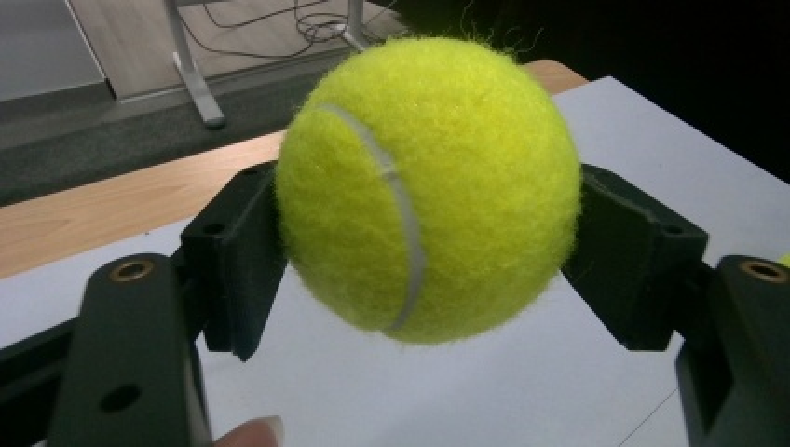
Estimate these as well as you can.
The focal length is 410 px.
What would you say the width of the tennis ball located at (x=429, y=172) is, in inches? 3in.
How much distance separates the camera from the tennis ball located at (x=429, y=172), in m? 0.08m.
